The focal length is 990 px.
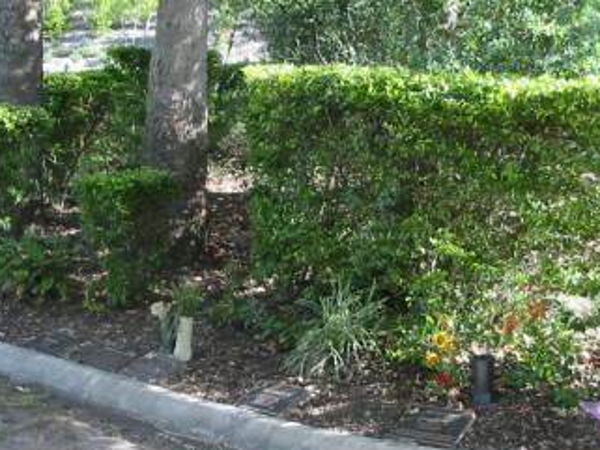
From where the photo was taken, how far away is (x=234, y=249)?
286 inches

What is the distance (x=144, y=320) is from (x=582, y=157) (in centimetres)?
312

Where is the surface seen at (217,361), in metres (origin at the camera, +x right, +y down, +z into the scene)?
(-0.47, 0.79, 5.79)

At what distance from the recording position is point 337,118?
18.4 feet

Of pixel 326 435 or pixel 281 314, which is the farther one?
pixel 281 314

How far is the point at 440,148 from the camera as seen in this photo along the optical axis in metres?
5.03

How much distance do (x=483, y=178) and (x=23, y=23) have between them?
4.73 metres

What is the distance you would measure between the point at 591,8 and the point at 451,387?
277cm

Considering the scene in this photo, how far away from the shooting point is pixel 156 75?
6.97m

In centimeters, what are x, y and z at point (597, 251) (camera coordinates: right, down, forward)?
(144, 13, 470)

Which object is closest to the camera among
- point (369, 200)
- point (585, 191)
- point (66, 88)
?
point (585, 191)

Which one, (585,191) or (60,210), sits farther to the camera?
(60,210)

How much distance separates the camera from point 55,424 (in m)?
5.31

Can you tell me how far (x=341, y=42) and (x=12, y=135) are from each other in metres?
3.04

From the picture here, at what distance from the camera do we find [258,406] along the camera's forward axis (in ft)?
17.0

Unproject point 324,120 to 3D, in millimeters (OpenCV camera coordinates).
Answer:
(140, -600, 5658)

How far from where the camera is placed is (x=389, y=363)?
5.40 meters

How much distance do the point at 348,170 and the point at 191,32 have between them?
6.30ft

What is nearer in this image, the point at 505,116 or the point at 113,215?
the point at 505,116

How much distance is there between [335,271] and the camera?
5.74m

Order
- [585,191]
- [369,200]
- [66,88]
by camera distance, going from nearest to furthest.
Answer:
[585,191] → [369,200] → [66,88]

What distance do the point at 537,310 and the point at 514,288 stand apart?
19 cm

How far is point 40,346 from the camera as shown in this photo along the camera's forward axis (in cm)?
630
